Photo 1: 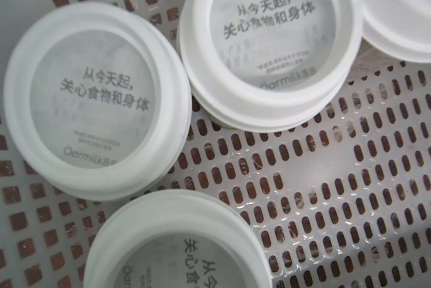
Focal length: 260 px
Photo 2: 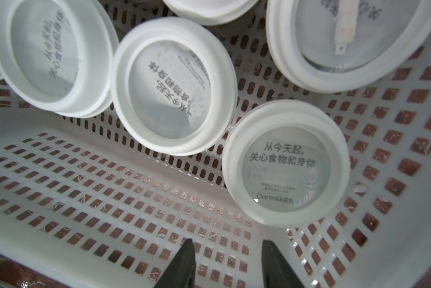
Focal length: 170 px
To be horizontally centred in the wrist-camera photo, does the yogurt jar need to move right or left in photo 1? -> Right.
